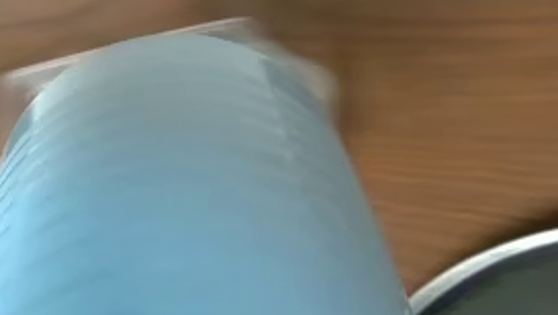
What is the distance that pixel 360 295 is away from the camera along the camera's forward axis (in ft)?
0.27

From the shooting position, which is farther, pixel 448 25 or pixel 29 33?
pixel 29 33

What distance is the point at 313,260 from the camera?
81 millimetres

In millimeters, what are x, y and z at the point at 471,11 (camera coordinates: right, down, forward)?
(113, -86, 424)

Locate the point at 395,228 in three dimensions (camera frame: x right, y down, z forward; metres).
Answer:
(0.074, 0.046, 0.435)

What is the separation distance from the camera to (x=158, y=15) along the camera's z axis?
617 millimetres

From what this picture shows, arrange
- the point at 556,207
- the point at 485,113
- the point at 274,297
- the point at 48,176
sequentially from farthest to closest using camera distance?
the point at 485,113 → the point at 556,207 → the point at 48,176 → the point at 274,297

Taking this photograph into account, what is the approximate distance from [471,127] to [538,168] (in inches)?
1.85

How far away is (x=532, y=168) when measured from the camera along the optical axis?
38.7 cm

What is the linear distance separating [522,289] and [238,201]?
1.076 feet

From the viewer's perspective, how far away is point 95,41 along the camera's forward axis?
2.228 feet

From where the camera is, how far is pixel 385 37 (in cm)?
46.0

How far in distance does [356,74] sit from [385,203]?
92mm

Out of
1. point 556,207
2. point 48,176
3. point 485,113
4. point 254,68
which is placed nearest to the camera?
point 48,176

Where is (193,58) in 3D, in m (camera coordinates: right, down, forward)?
(-0.015, -0.017, 0.114)

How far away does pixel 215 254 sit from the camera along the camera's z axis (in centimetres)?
7.7

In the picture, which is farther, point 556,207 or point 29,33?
point 29,33

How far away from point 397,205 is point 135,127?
0.35 meters

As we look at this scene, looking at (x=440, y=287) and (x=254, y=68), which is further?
(x=440, y=287)

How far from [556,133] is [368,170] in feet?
0.39

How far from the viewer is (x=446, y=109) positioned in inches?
16.70

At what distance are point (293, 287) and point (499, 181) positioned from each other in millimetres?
344

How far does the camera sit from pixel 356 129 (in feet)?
1.52
